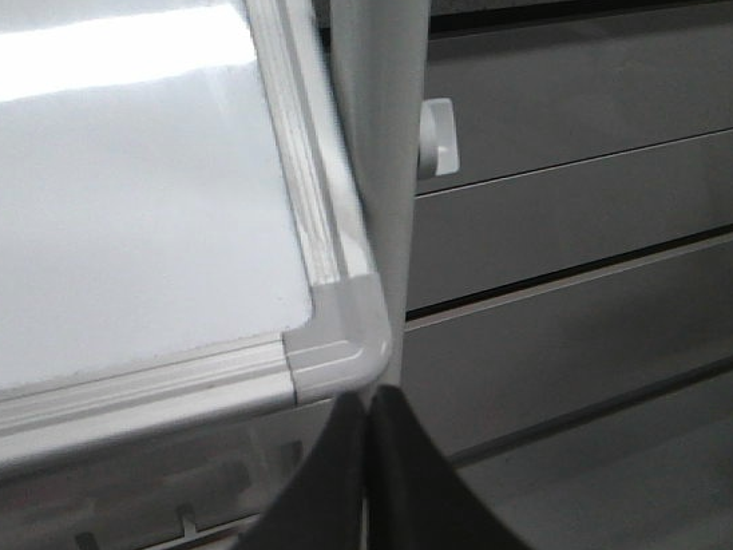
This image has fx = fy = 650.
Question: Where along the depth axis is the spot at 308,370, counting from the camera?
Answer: It's 7.7 in away.

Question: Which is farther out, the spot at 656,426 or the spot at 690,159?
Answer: The farther one is the spot at 656,426.

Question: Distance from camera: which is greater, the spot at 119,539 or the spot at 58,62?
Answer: I'd go with the spot at 119,539.

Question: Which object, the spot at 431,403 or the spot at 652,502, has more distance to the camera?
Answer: I'd go with the spot at 652,502.

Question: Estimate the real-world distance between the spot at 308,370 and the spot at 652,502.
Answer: About 41.1 in, straight-line.

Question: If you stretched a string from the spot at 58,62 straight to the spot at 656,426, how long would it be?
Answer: roughly 44.0 in

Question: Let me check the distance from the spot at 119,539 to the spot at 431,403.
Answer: About 21.0 in apart.

